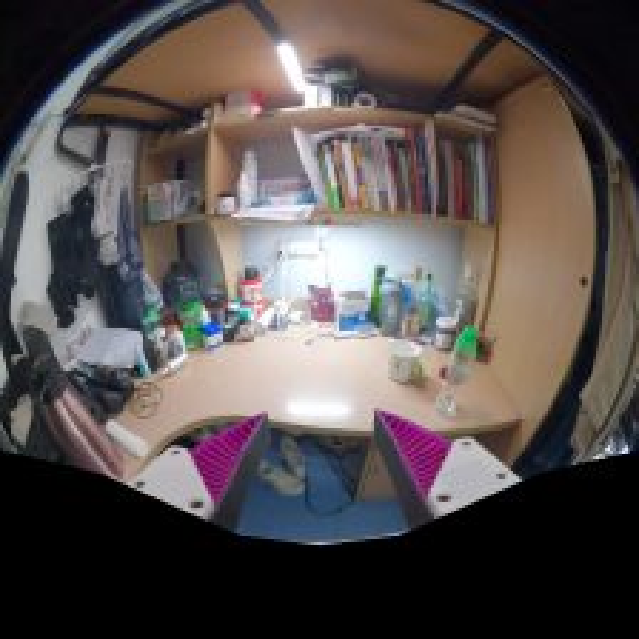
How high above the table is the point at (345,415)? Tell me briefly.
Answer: Measured up from the table, the point at (345,415) is at 0 mm.
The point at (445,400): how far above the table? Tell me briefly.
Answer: Relative to the table, the height of the point at (445,400) is 47 mm.
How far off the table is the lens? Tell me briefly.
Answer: The camera is 435 mm above the table.
